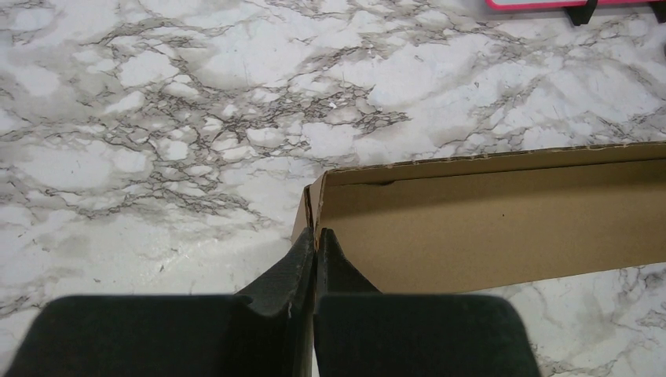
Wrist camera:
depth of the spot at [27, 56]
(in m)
0.343 m, roughly.

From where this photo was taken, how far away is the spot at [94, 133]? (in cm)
Close to 33.5 cm.

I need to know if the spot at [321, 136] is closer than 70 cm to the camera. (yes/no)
yes

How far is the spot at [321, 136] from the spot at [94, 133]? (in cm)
Around 22.8 cm, point to point.

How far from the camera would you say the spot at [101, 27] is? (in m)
Its depth is about 0.362 m.

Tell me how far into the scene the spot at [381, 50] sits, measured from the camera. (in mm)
Approximately 409 mm.

